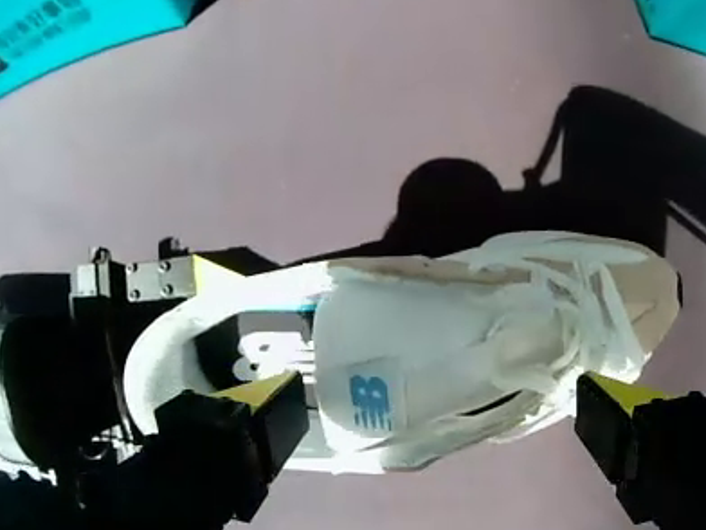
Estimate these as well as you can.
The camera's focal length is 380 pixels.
Say the depth of the surface at column 370, row 58.
238 mm.
Any idea how far the surface at column 150, row 253 is from the surface at column 370, row 58?
205 mm.
I'm checking: the surface at column 170, row 262 further than 300 mm from the camera? (Y/N)
N.
